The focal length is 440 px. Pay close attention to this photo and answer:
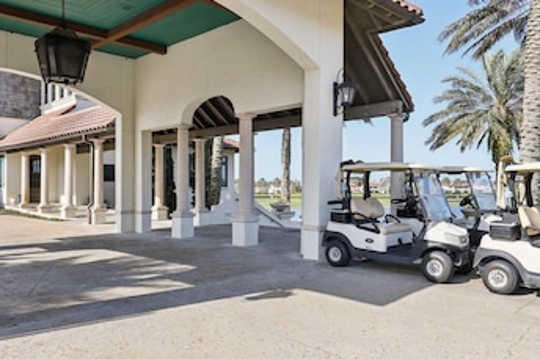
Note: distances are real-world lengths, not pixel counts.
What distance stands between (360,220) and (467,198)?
2.22 m

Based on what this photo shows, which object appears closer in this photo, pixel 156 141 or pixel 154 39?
pixel 154 39

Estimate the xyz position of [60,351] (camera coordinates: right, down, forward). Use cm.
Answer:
(-179, 148, 373)

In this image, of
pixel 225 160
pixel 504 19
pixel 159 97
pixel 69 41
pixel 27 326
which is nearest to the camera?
pixel 27 326

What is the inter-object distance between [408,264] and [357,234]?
0.94 meters

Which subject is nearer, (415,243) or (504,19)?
(415,243)

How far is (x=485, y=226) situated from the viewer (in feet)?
24.9

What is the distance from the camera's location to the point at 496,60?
20.8m

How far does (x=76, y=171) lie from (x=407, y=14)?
15.5 meters

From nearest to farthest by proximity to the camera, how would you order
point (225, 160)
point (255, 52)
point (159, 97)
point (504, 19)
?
point (255, 52) → point (159, 97) → point (504, 19) → point (225, 160)

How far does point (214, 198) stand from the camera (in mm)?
18586

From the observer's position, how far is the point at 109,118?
13961mm

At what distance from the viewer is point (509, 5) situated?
482 inches

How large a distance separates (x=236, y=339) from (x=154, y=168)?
15773 mm

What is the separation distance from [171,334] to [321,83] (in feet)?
17.8

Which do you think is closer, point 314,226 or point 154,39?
point 314,226

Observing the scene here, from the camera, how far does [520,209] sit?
6024mm

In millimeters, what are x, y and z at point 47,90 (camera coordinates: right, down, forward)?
(-11721, -4706, 23117)

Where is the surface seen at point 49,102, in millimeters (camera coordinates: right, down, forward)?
(-11366, -3949, 22569)

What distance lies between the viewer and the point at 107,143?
17.1 m

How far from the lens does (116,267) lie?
7.50m

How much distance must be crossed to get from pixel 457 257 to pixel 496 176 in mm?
2237

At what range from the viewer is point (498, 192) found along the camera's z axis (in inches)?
317
